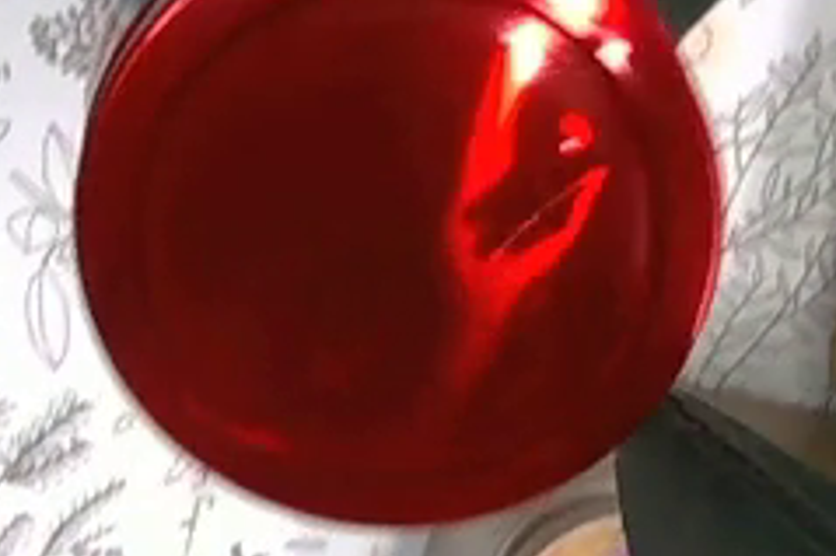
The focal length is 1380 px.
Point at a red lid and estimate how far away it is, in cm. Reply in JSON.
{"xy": [393, 204], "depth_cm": 13.0}
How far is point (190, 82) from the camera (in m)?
0.13
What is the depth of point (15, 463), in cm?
28.7
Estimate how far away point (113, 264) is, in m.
0.13
